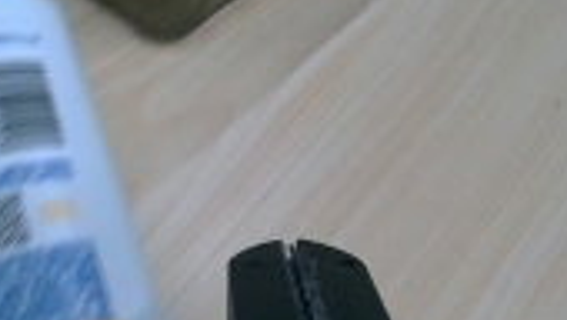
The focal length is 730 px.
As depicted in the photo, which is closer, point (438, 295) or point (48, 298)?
point (48, 298)

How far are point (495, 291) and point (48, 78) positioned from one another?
12.5cm

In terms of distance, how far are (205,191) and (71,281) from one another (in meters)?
0.069

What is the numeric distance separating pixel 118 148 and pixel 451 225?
9.5 cm

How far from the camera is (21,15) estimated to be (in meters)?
0.172

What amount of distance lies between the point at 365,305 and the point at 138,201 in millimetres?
110

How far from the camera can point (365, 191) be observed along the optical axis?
0.206m

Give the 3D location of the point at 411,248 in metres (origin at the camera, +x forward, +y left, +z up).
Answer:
(0.197, -0.034, -0.024)

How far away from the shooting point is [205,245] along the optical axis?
0.601ft

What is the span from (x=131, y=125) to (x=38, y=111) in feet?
0.167

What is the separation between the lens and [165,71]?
8.61 inches

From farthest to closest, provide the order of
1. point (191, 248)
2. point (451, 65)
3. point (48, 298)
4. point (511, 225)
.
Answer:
point (451, 65)
point (511, 225)
point (191, 248)
point (48, 298)

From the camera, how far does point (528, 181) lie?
22.2cm

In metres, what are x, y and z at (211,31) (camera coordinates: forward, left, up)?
(0.234, 0.023, 0.040)

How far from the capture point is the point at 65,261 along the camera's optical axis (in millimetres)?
131

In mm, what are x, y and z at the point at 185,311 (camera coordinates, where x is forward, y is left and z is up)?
(170, 24, -36)

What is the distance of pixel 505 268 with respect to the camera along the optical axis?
199 millimetres

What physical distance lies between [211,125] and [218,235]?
3.7cm

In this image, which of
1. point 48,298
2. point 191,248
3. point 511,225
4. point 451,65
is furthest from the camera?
point 451,65

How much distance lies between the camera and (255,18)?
24.2cm

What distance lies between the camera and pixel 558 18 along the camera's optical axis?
0.277m

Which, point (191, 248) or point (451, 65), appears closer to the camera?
point (191, 248)

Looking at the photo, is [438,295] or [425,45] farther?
[425,45]
